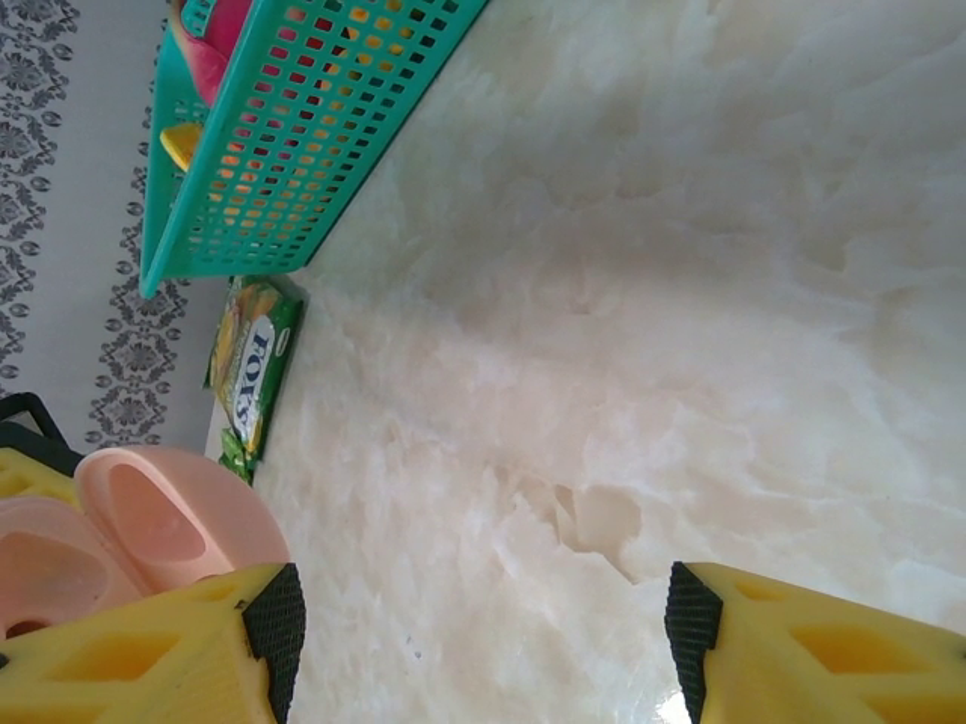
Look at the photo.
After a 0.6 m push forward along its pointing axis, is the end effector still shy of the green packet located at (263, 308)? Return a boolean.

False

Should the jaws be shifted right to match up with the green packet located at (263, 308)? Return a boolean.

False

